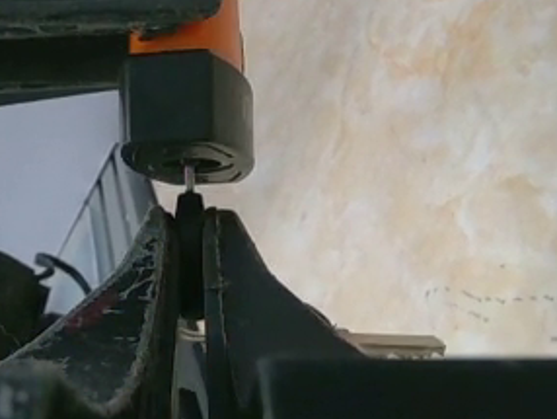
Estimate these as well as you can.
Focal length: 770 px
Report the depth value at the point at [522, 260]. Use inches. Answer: 10.2 inches.
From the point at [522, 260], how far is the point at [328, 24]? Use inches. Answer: 8.9 inches.
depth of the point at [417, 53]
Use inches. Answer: 13.8 inches.
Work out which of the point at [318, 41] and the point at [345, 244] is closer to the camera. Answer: The point at [345, 244].
